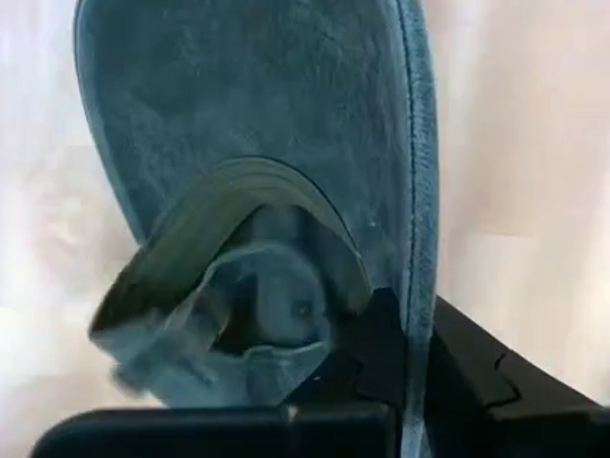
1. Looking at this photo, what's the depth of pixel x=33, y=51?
23.3 cm
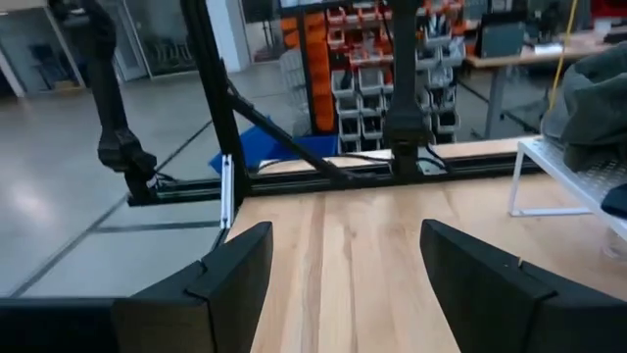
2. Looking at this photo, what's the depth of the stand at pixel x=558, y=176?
40.2 cm
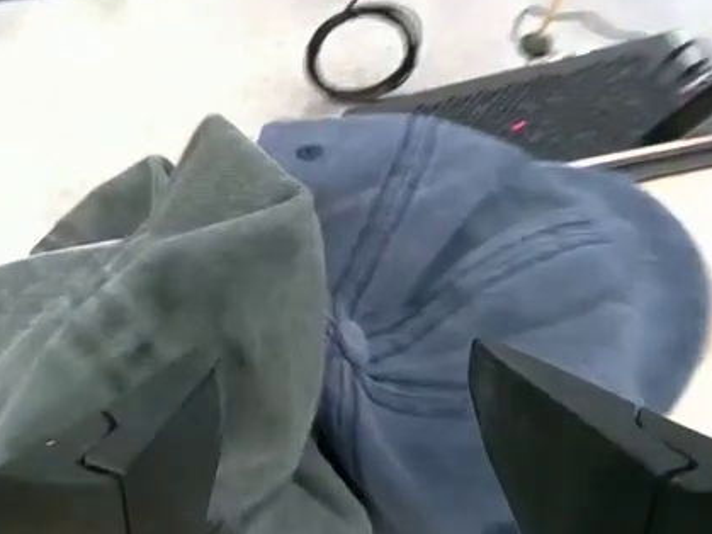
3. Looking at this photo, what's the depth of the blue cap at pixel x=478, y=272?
18.7 cm
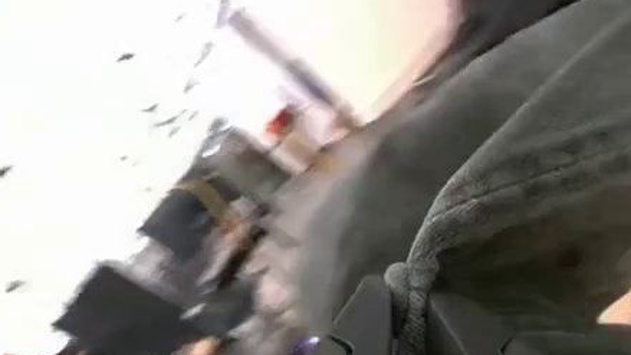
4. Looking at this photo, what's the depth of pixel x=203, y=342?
261.3 cm
